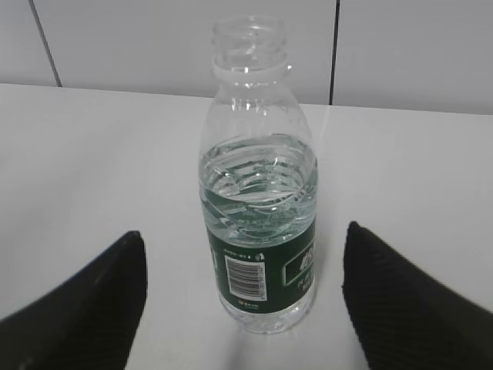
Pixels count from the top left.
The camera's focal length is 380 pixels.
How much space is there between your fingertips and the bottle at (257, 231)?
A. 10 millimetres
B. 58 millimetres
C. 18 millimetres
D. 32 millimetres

B. 58 millimetres

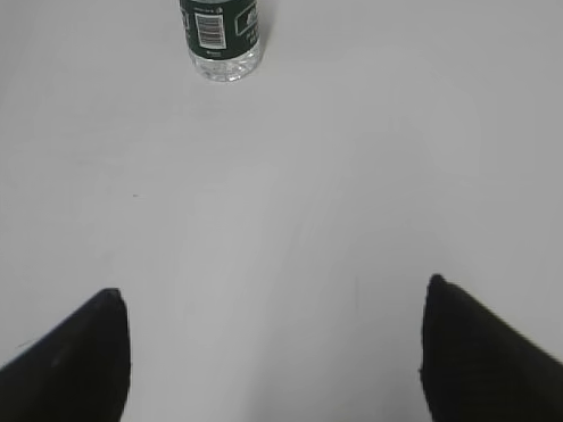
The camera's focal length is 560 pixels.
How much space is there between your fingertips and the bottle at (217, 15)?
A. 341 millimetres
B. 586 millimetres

A. 341 millimetres

